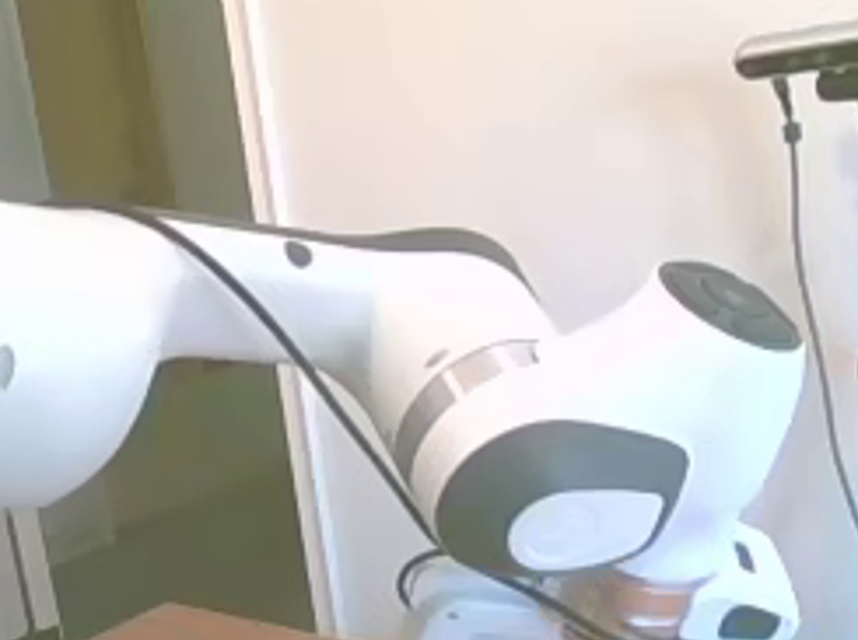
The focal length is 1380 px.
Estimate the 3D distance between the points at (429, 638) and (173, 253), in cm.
25.2
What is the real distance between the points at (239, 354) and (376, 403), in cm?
6.4
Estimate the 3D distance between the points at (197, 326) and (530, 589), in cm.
21.9
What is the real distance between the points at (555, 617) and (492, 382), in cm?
16.6
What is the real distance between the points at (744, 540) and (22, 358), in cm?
40.8
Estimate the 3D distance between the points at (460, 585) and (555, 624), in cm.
5.2
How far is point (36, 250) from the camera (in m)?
0.446
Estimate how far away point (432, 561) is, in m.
0.674
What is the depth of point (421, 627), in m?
0.682
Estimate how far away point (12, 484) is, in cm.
45.2
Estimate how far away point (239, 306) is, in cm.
58.5
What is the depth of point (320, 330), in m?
0.618
